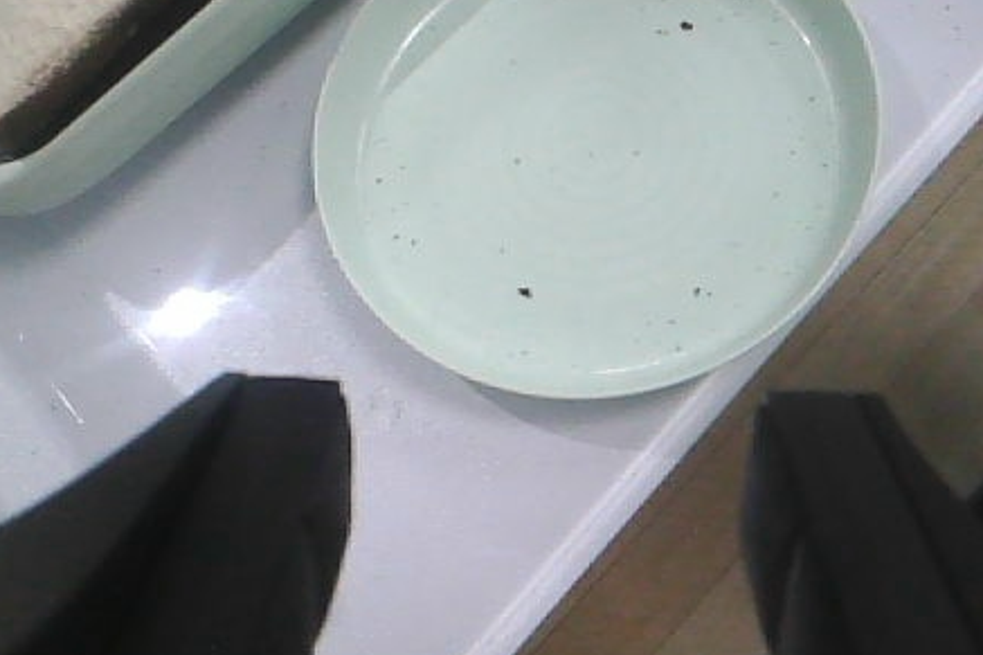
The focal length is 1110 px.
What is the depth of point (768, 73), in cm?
37.0
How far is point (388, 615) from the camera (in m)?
0.33
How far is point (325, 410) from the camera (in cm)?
10.8
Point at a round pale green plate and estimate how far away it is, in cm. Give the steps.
Pixel: (594, 127)
Endpoints: (316, 140), (876, 140)
Span in pixels = 876 − 316 = 560 px
True span ≈ 18.2 cm
Depth = focal length × true span ÷ span in pixels = 1110 × 18.2 ÷ 560 = 36.1 cm
